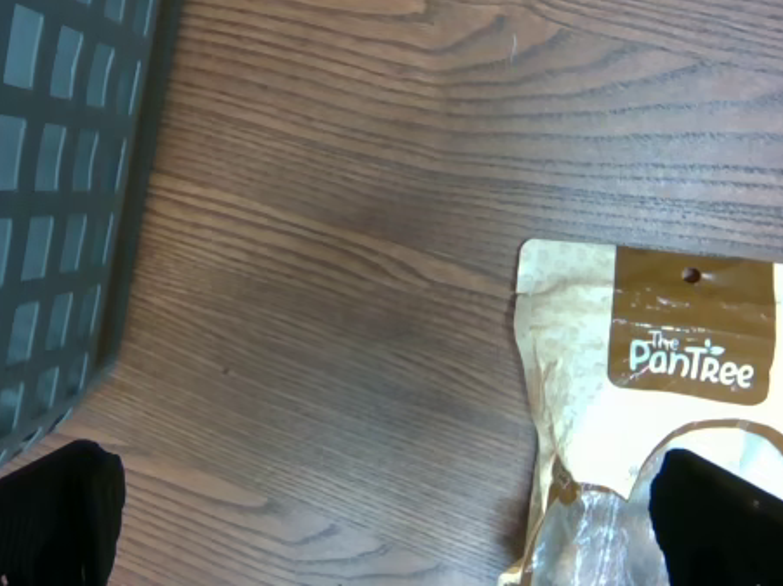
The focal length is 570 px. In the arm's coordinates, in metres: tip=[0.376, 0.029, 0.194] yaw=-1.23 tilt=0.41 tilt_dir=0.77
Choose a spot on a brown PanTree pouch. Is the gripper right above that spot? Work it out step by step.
Brown PanTree pouch: at (697, 352)
Going straight down, the gripper lands at: (449, 309)
Error right in the image ≈ 0.110 m
Error up in the image ≈ -0.012 m
Image right, in the arm's axes = (cos(yaw), sin(yaw)) = (cos(-1.23), sin(-1.23)) = (0.334, -0.942)
Image up, in the arm's axes = (-sin(yaw), cos(yaw)) = (0.942, 0.334)
Move = error right * image right + error up * image up = 0.110 * (0.334, -0.942) + (-0.012) * (0.942, 0.334) = (0.025, -0.108) m
Goal = tip + move = (0.376, 0.029) + (0.025, -0.108) = (0.401, -0.079) m
Length of the move = sqrt(0.025^2 + (-0.108)^2) = 0.111 m
Lined up (within 0.02 m)? 0.111 >= 0.02, so no
